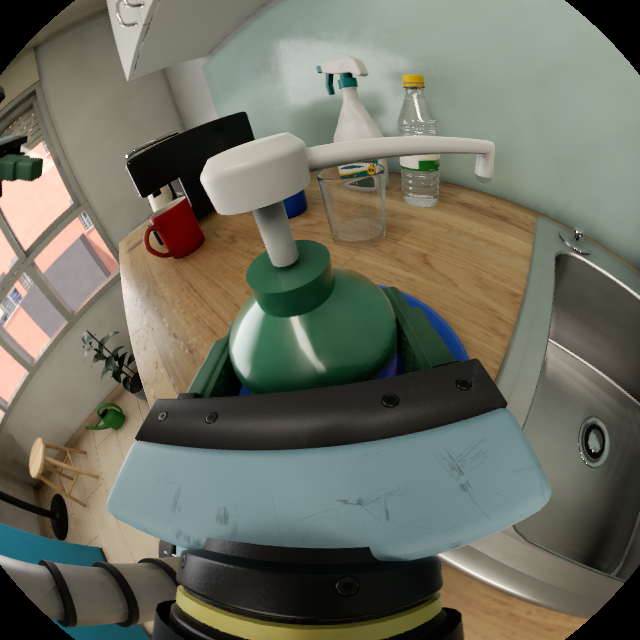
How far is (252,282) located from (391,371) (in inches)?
2.78

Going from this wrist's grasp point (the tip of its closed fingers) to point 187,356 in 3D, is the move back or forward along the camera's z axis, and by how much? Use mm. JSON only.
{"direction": "forward", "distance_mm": 73}

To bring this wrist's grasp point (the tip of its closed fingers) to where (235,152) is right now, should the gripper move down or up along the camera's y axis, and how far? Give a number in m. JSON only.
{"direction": "up", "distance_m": 0.036}

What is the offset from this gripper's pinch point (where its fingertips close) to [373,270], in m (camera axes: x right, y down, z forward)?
(0.060, -0.049, 0.102)

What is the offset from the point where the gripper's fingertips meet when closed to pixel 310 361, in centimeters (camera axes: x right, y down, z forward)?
(-0.1, 1.9, -6.9)

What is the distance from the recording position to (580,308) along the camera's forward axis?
23.3cm

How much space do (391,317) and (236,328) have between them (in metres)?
0.07

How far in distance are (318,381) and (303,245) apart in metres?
0.05

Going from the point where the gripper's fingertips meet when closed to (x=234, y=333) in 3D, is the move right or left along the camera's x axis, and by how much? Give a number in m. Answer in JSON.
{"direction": "left", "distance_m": 0.036}

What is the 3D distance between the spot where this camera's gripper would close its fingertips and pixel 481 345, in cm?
13.9

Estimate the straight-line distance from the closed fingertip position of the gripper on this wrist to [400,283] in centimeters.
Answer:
12.1

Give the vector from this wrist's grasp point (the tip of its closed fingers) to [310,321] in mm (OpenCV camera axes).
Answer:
(-1, 5, -68)

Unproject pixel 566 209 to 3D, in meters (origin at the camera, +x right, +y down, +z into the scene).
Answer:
(0.439, -0.197, 0.237)

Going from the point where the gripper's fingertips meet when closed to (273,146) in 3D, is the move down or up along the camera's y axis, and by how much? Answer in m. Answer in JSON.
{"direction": "up", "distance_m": 0.037}

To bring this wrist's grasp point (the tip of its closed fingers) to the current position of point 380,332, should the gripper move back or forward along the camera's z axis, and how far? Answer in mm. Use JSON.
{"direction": "back", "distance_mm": 61}

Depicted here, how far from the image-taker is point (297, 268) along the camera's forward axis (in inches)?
3.24

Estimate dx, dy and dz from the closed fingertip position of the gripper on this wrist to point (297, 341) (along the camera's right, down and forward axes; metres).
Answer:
(-0.006, 0.012, -0.069)

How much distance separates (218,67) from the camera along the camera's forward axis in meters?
0.49

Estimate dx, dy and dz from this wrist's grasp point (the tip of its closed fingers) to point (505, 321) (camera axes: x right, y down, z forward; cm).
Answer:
(17.2, 0.6, 2.5)

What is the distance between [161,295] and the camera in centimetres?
32.1
